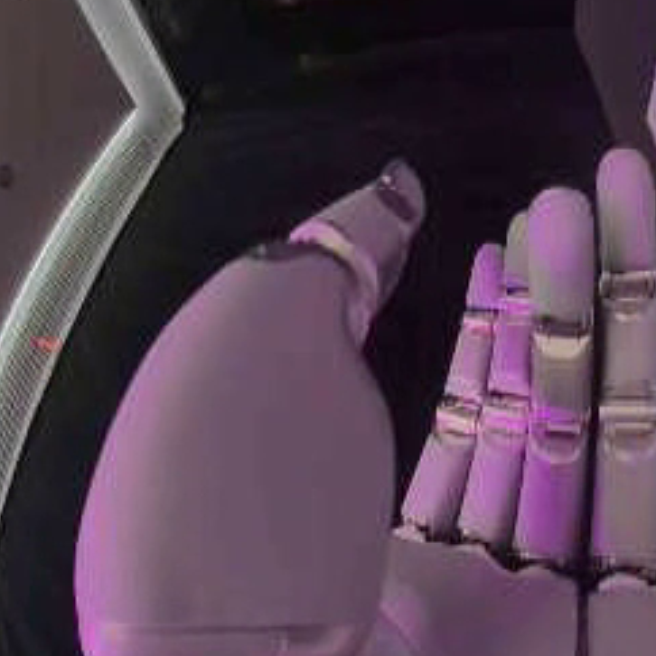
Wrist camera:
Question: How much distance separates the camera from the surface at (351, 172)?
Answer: 1106 mm.

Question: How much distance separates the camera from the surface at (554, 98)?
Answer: 891 mm.

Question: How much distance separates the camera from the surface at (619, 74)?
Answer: 331 mm.

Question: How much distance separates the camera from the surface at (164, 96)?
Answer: 1709 mm.

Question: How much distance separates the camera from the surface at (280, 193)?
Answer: 1202 mm.

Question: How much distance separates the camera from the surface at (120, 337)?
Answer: 1288 mm.

